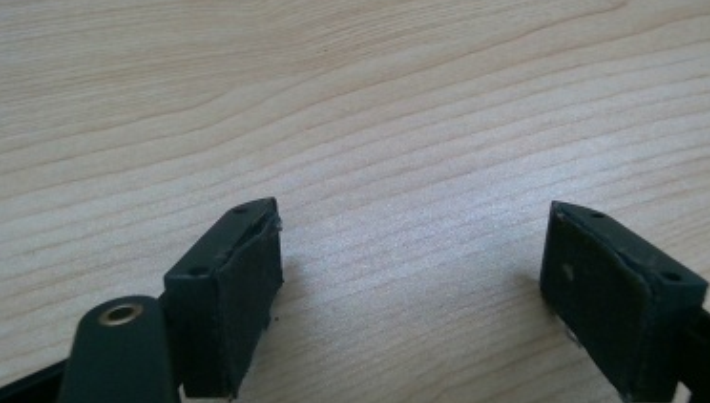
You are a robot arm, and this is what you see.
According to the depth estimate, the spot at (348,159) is 0.131 metres from the camera.
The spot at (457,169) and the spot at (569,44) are 0.073 metres apart.
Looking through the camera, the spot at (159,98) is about 0.144 metres away.
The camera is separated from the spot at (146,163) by 0.132 metres.
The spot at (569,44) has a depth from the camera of 0.153 metres.
